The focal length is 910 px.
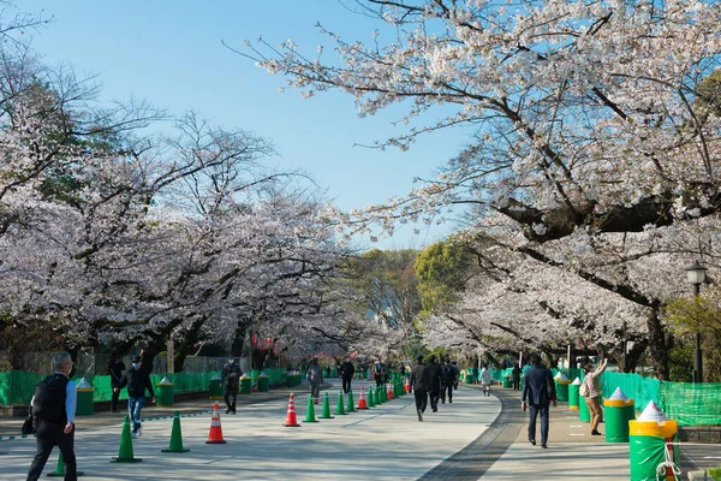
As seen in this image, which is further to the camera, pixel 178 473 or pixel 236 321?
pixel 236 321

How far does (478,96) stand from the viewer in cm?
1245

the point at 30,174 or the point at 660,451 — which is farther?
the point at 30,174

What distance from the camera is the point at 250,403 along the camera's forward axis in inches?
1375

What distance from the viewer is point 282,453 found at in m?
15.4

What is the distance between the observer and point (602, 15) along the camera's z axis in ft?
35.2

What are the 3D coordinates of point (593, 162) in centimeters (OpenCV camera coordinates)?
(380, -127, 1488)

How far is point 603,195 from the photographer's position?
13.5 m

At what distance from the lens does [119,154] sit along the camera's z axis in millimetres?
33875

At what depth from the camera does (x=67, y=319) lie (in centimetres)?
2947

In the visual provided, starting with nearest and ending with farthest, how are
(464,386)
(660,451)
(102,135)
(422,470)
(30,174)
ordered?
(660,451)
(422,470)
(30,174)
(102,135)
(464,386)

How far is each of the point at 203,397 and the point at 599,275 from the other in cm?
1888

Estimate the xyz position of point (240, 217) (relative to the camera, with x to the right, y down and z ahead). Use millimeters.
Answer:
(-4660, -913, 35531)

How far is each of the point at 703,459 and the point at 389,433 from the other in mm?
7171

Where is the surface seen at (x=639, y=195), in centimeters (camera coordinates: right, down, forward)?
(380, -61, 1239)

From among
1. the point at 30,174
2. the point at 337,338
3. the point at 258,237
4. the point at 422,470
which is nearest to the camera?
the point at 422,470

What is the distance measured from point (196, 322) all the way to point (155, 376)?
12.5 ft

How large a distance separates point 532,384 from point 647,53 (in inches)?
270

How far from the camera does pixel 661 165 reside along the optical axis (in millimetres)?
12969

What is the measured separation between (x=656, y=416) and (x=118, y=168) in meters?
24.9

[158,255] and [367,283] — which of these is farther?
[367,283]

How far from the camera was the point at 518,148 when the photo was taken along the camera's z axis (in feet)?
43.5

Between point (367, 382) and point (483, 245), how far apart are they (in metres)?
36.4
